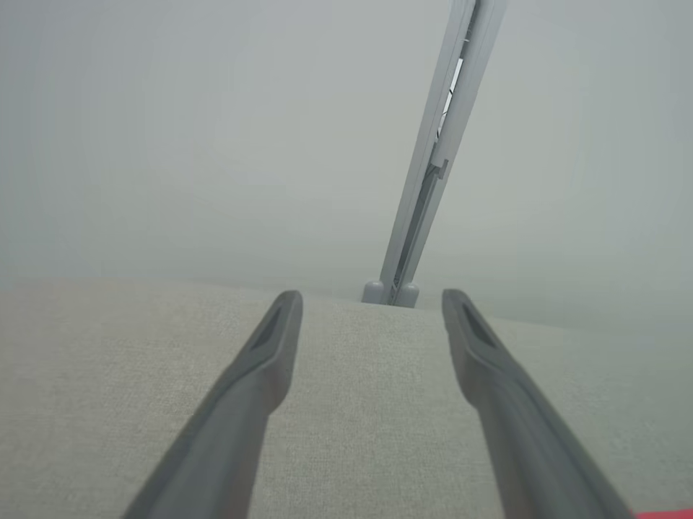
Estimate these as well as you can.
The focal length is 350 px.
<question>Please tell me the depth of the point at column 290, row 176 as seen from the camera.</question>
<answer>63.4 centimetres.</answer>
<question>Quick one: depth of the point at column 499, row 137?</question>
<answer>60.0 centimetres.</answer>
<question>Is the point at column 80, row 409 or the point at column 65, row 37 the nearer one?</question>
<answer>The point at column 80, row 409.</answer>
<question>Please give distance of the point at column 499, row 137 from the point at column 329, row 98.</question>
<answer>29.8 centimetres.</answer>
<question>What is the depth value of the point at column 329, row 98?</question>
<answer>57.4 centimetres.</answer>
<question>If you measured straight from the point at column 208, row 72 to the point at column 65, row 37 with a ruler, what would you get?</question>
<answer>20.8 centimetres.</answer>
